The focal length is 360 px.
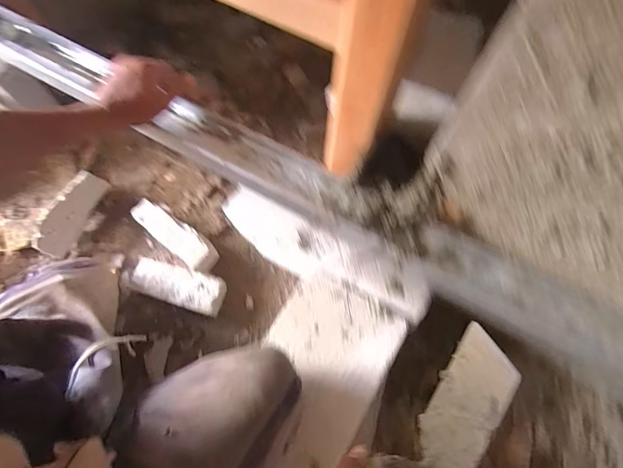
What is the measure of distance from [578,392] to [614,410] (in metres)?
0.059

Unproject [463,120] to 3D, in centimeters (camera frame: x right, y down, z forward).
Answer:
(14.0, -10.5, 33.6)

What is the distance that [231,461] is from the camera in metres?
0.413

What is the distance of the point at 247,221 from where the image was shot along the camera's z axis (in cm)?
66.9

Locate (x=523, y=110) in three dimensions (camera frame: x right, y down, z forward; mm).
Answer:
(172, -100, 295)

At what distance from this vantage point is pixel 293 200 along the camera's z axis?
47.6 cm

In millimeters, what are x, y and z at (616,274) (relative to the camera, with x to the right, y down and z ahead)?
(328, 43, 395)

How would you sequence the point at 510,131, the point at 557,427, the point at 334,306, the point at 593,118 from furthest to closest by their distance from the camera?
the point at 557,427
the point at 334,306
the point at 510,131
the point at 593,118

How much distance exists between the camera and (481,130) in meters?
0.334

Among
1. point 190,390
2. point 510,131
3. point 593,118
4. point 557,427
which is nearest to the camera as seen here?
point 593,118

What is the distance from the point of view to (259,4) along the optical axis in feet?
1.443

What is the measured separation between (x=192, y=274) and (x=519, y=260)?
22.75 inches

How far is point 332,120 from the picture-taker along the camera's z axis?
0.411 meters

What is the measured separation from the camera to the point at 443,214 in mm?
457

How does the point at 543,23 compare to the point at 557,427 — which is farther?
the point at 557,427

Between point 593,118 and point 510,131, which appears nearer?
point 593,118

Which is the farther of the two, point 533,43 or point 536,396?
point 536,396

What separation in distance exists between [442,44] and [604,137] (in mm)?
237

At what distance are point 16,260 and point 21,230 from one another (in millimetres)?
71

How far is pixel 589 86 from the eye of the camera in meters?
0.253

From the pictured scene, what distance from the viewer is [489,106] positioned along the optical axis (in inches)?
12.16

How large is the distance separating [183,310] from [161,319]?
0.157 feet

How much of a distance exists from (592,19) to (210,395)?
49.9 cm
